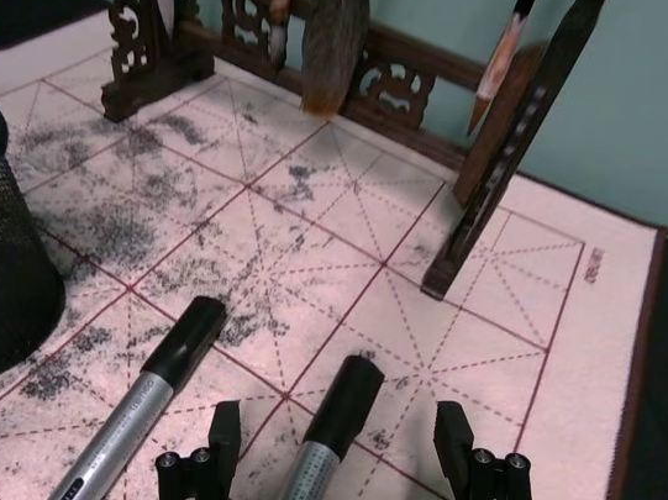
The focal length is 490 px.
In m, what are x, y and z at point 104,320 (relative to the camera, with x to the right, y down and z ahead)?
(-0.112, 0.034, 0.231)

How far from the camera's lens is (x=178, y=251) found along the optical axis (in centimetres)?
26.6

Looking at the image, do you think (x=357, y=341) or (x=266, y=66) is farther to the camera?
(x=266, y=66)

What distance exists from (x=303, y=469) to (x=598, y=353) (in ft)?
0.563

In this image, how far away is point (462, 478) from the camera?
13.6cm

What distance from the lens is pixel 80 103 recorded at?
344mm

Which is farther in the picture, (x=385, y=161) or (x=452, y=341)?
(x=385, y=161)

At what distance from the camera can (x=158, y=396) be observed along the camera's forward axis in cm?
19.7

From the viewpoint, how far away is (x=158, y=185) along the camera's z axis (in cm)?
29.9

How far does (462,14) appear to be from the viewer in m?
0.337

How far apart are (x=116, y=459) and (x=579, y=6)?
0.256 meters

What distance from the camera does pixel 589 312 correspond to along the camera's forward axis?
0.914ft

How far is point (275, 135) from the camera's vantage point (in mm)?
350

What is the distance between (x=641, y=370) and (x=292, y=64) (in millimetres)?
272

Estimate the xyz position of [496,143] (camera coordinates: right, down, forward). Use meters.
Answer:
(0.081, -0.053, 0.245)

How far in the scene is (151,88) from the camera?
34.7 centimetres

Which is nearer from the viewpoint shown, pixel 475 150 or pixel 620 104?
pixel 475 150

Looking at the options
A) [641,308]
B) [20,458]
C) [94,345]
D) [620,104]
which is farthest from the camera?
[620,104]

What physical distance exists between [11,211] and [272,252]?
5.10 inches

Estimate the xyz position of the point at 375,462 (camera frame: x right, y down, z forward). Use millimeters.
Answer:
(18, 91, 207)

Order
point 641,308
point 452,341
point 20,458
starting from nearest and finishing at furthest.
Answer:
point 20,458, point 452,341, point 641,308

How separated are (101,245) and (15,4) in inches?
12.40

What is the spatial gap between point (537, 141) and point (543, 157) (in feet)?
0.043
